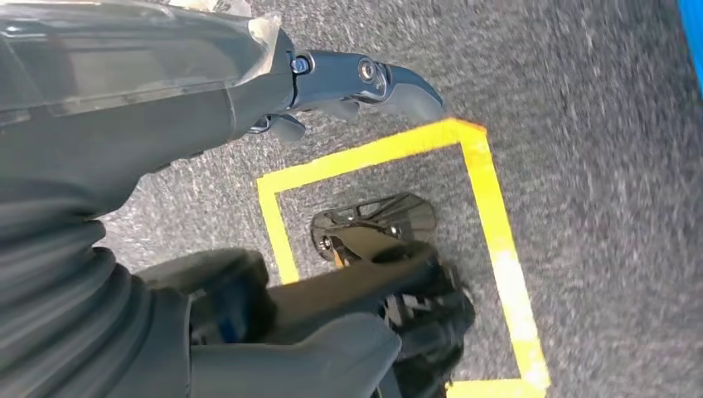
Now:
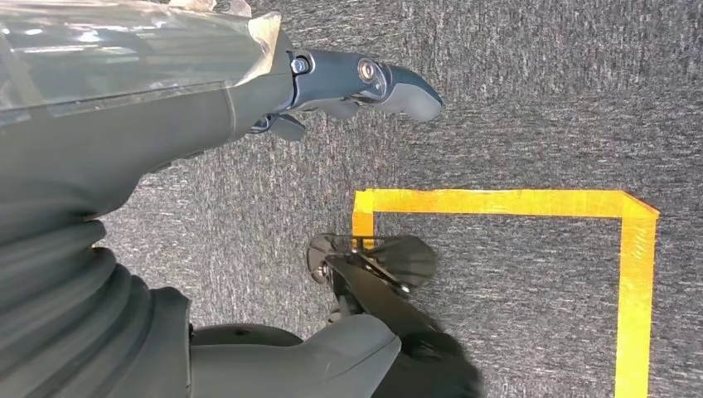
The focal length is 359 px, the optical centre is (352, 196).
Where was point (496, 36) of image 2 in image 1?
out of view
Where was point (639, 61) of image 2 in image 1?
out of view
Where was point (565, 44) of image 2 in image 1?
out of view
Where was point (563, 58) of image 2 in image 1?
out of view
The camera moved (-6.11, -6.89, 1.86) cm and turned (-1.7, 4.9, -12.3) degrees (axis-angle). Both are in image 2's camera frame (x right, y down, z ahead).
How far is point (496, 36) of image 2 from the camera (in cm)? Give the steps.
In image 1: out of view, so can't triangulate
Depth ≈ 45.6 cm
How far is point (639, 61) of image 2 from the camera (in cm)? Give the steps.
In image 1: out of view, so can't triangulate
Depth ≈ 42.3 cm
